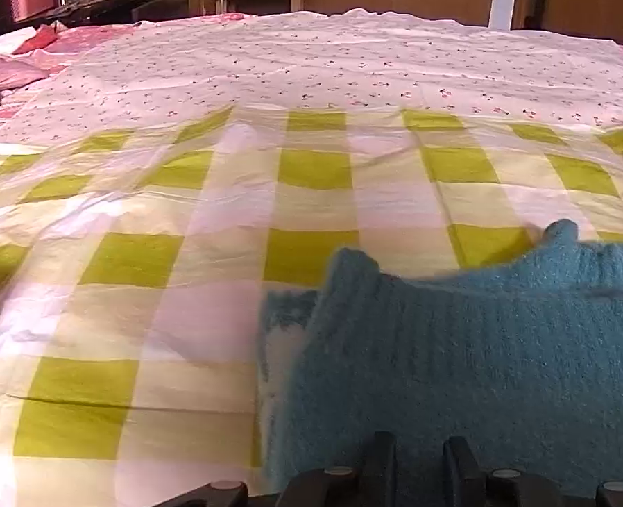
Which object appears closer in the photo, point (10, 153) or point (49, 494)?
point (49, 494)

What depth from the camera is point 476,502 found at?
0.300 ft

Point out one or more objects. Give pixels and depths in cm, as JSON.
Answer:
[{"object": "green-and-white checked bed cover", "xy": [145, 262], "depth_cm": 30.2}, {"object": "teal knit sweater", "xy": [582, 373], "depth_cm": 16.9}]

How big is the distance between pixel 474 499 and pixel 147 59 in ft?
2.912

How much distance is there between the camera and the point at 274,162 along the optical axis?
40.0 centimetres

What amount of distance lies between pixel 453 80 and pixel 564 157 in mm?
276

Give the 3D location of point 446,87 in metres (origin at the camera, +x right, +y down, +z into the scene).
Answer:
(0.152, -0.202, 0.583)

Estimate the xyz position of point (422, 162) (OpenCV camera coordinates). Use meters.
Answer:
(0.085, -0.073, 0.398)

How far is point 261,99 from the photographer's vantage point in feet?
1.859

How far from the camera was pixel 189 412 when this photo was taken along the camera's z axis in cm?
21.2

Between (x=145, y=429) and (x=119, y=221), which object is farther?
(x=119, y=221)

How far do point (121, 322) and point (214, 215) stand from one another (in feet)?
0.362

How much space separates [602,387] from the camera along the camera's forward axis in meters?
0.163

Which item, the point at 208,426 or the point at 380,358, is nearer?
the point at 380,358

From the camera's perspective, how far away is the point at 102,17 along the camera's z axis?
126.0 centimetres

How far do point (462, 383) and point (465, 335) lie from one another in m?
0.023

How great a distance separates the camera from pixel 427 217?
0.335 meters

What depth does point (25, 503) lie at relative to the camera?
17.9 cm
